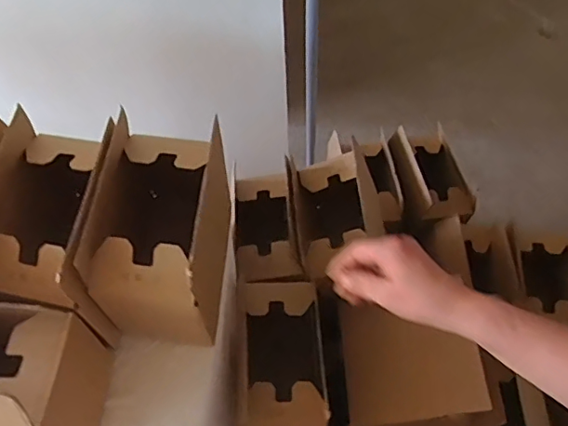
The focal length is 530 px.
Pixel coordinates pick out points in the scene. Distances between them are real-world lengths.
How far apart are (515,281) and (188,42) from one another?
774mm

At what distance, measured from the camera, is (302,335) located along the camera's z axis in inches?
32.38

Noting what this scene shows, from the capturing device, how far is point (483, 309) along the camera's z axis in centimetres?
44.0

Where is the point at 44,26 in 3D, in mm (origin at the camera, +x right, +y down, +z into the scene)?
(-386, -300, 848)

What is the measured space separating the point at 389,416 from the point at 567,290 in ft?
1.629

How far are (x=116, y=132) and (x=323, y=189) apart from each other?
1.373 ft

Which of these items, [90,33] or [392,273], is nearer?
[392,273]

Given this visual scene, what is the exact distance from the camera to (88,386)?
0.685 m

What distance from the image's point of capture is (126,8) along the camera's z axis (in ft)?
2.718

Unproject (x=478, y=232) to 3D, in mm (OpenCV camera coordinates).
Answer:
(428, 44, 1161)

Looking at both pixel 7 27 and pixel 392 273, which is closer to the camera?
pixel 392 273

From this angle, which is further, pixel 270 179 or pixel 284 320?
pixel 270 179

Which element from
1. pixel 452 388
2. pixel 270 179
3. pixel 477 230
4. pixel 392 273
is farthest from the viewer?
pixel 477 230

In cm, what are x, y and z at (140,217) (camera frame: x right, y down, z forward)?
(-22.8, 0.7, 83.9)

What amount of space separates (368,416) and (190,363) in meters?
0.331

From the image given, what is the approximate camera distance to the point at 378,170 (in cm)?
124.2

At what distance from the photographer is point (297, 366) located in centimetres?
79.2

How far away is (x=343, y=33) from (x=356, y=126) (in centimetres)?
51.8

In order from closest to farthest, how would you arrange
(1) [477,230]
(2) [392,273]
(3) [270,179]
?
(2) [392,273], (3) [270,179], (1) [477,230]

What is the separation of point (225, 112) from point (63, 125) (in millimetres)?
304

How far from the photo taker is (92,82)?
939mm

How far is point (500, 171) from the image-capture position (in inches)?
63.02

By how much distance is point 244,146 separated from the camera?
1053 mm
